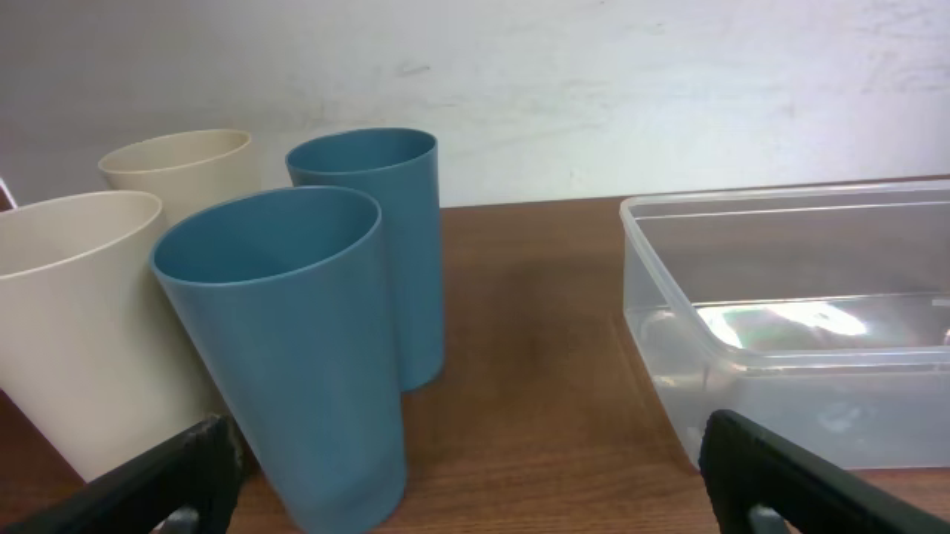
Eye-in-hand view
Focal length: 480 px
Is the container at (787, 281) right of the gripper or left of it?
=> right
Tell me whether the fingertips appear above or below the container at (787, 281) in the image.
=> below
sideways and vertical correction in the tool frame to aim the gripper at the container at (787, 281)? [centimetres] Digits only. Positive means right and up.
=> (25.7, -11.1)
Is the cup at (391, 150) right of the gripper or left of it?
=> left
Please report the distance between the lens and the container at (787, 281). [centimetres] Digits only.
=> 39.4
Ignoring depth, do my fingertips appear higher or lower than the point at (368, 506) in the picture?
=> higher
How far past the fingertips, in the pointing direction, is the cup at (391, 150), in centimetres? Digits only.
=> 26.7
